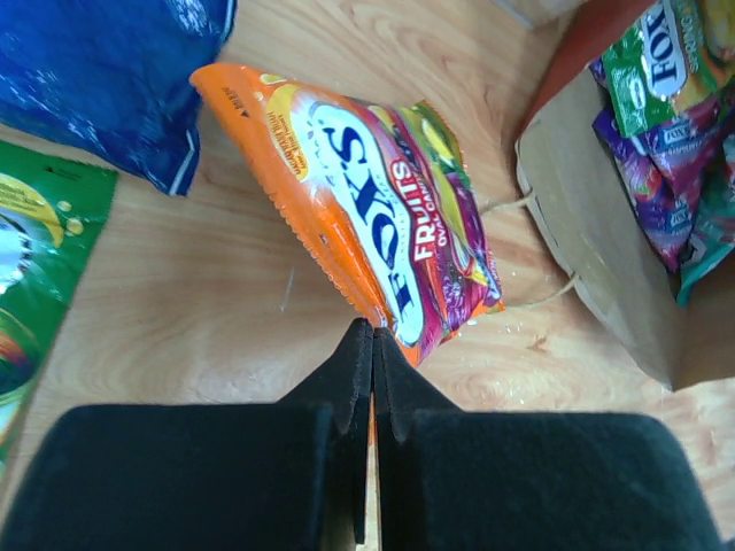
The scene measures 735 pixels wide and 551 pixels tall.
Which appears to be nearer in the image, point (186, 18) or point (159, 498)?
point (159, 498)

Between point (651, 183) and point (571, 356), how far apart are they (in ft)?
0.57

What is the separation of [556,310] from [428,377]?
0.452ft

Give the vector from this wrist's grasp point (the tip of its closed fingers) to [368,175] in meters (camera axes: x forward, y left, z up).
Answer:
(0.019, 0.002, 0.058)

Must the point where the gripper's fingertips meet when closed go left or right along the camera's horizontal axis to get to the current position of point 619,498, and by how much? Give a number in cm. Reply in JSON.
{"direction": "right", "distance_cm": 1.8}

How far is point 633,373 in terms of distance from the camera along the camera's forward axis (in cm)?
42.0

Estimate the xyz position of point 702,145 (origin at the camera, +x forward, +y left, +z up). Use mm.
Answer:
(394, -291, 120)

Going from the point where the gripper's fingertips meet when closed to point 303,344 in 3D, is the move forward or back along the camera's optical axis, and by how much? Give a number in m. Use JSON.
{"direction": "forward", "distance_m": 0.078}

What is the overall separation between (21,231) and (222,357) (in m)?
0.09

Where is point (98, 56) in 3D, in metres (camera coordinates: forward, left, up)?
(0.150, 0.093, 0.075)

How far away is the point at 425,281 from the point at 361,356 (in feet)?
0.23

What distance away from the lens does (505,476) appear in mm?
32

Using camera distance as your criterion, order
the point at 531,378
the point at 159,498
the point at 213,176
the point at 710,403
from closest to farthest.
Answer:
the point at 159,498 < the point at 213,176 < the point at 531,378 < the point at 710,403

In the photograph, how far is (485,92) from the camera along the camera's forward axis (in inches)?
12.14

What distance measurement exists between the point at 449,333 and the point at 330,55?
0.16 meters

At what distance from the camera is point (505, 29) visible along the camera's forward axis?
1.057 ft

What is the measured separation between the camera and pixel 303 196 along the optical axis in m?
0.14

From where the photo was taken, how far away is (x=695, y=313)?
391mm

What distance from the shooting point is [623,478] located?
0.03 m

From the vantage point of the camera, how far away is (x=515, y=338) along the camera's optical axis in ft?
1.05

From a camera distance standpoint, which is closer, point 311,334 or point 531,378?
point 311,334

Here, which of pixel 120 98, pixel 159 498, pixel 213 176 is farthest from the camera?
pixel 213 176

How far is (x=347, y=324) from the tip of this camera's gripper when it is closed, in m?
0.09

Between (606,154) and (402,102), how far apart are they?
0.754 feet

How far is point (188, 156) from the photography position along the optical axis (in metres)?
0.17

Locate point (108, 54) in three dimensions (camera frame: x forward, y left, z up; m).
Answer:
(0.152, 0.092, 0.077)

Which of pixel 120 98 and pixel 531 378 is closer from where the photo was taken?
pixel 120 98
